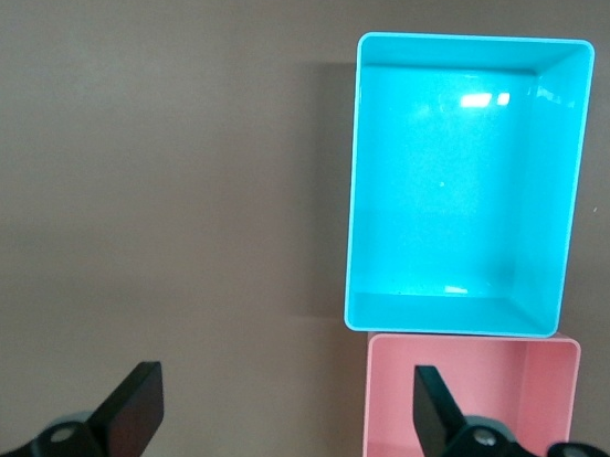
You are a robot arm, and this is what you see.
The spot at pixel (45, 243) sits 0.593 m from the camera.
In camera coordinates, the spot at pixel (264, 221) has a depth of 0.571 m.
Relative to the camera, the spot at pixel (550, 29) sits at a depth of 0.508 m.
The 3D distance between the spot at pixel (440, 147) and the spot at pixel (282, 91) comes to 0.215 m.
The depth of the spot at pixel (282, 91) is 0.540 m.
The range from the camera to the spot at pixel (246, 120) is 0.549 m.
The straight-line distance between the spot at pixel (246, 120) and the spot at pixel (264, 221) is 0.132 m.
